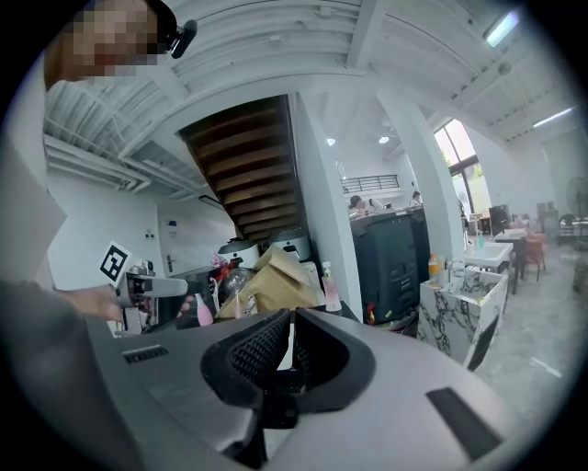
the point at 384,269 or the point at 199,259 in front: the point at 384,269
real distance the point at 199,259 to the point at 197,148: 2.46 m
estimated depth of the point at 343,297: 1.12 m
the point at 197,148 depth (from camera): 1.39 m
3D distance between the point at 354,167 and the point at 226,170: 2.75 m
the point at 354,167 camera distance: 2.93 m
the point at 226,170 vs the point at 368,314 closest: the point at 368,314
